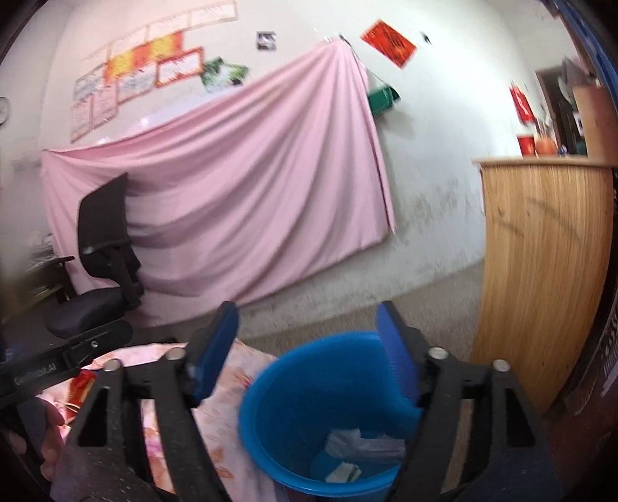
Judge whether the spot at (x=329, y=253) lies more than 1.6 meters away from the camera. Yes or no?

No.

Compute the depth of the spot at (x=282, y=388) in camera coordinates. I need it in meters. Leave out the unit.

0.310

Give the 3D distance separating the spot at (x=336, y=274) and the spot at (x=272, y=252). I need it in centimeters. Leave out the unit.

36.7

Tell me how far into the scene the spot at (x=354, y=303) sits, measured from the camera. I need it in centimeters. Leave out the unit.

126.0

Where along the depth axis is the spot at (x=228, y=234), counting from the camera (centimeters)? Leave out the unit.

101.3

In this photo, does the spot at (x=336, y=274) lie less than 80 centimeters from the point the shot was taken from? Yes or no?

No.

